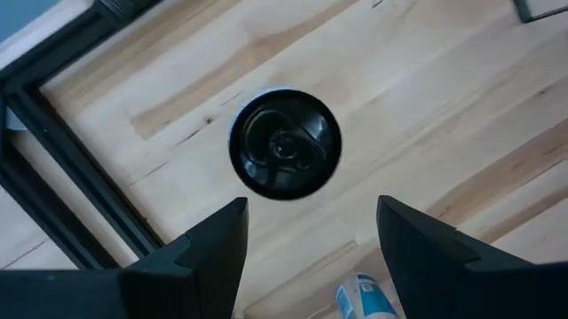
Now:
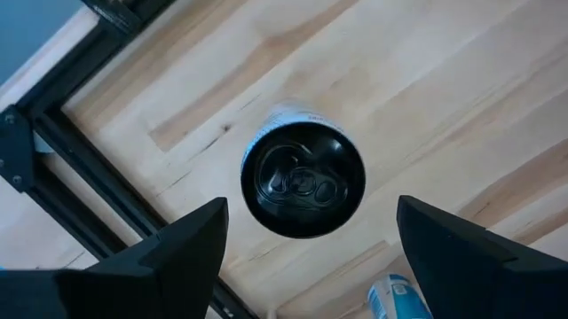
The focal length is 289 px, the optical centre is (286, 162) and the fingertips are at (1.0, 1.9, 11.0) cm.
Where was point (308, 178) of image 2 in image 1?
[291, 142]
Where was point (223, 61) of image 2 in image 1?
[211, 56]
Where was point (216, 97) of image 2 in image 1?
[202, 89]
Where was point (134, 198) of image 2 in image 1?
[109, 187]
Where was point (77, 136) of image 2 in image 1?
[54, 118]
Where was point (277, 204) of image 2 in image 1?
[262, 167]
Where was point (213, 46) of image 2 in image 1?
[203, 41]
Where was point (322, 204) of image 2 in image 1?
[302, 168]
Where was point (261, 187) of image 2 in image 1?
[247, 150]
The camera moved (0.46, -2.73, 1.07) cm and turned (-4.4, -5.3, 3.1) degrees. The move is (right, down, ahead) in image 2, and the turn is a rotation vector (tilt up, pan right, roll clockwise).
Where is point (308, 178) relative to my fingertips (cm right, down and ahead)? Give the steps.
In image 1: (291, 142)
Lens distortion: small
With the camera's turn undone = (291, 142) rotated by (4.4, 5.3, -3.1) degrees = (316, 118)
Shift in y = 118 − 178 = -60 px
Pixels from centre = 118 − 162 = -44 px
Depth = (focal length × move down − pixels from centre × move ahead) / shift = (289 × (-2.73) − (-44) × 1.07) / (-60) = (-788.97 − (-47.08)) / (-60) = -741.89 / (-60) = 12.4 cm
Right of the camera = (x − centre x) × depth / focal length = (308 − 286) × 12.4 / 289 = 0.9 cm
Down from the camera = (y − centre y) × depth / focal length = (178 − 162) × 12.4 / 289 = 0.7 cm
Offset = (right, down, depth) − fingertips = (0.9, 0.7, 12.4) − (1.0, 1.9, 11.0) = (-0.1, -1.2, 1.4) cm
Between the fingers? no
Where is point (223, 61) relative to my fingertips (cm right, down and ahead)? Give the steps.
In image 1: (211, 56)
Lens distortion: small
With the camera's turn undone = (211, 56) rotated by (4.4, 5.3, -3.1) degrees = (231, 36)
Shift in y = 36 − 61 = -25 px
Pixels from centre = 36 − 162 = -126 px
Depth = (focal length × move down − pixels from centre × move ahead) / shift = (289 × (-2.73) − (-126) × 1.07) / (-25) = (-788.97 − (-134.82)) / (-25) = -654.15 / (-25) = 26.2 cm
Right of the camera = (x − centre x) × depth / focal length = (223 − 286) × 26.2 / 289 = -5.7 cm
Down from the camera = (y − centre y) × depth / focal length = (61 − 162) × 26.2 / 289 = -9.2 cm
Offset = (right, down, depth) − fingertips = (-5.7, -9.2, 26.2) − (1.0, 1.9, 11.0) = (-6.7, -11.1, 15.2) cm
Between the fingers? no
